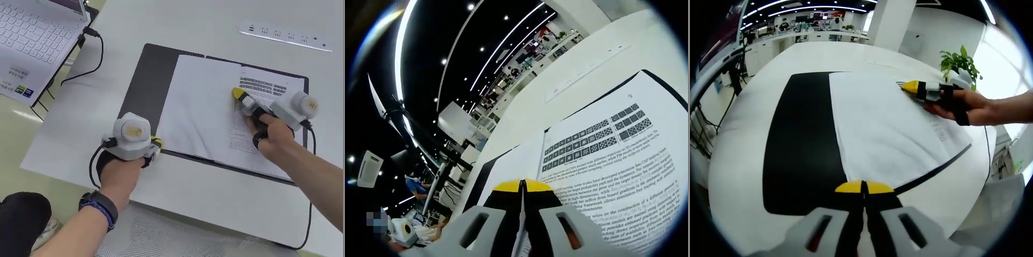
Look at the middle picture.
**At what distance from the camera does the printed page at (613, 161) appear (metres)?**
I'd estimate 0.070 m.

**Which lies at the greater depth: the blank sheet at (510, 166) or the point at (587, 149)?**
I'd go with the blank sheet at (510, 166).

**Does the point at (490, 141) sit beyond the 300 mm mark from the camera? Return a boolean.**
True

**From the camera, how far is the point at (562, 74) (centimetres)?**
The point at (562, 74) sits about 35.8 cm away.

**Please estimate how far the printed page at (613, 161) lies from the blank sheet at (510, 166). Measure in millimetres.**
My estimate is 186 mm.

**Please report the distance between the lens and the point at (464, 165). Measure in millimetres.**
Close to 534 mm.

